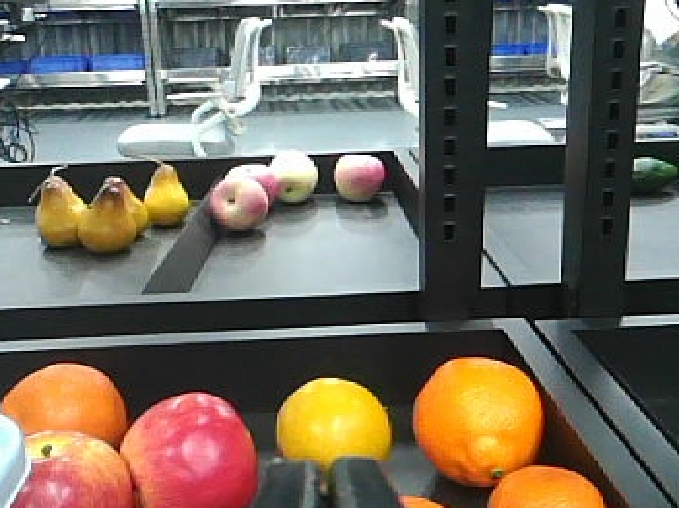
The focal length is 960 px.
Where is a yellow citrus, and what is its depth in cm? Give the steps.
Position in the image: (334, 423)
Edge pixels: (276, 424), (390, 424)
Size in the image = 390 - 276 = 114 px
Physical size ~ 8.1 cm
Distance = focal length * physical size / size in the image = 960 * 8.1 / 114 = 68.2 cm
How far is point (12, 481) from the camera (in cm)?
43.0
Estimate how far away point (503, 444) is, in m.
0.649
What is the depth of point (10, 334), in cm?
93.1
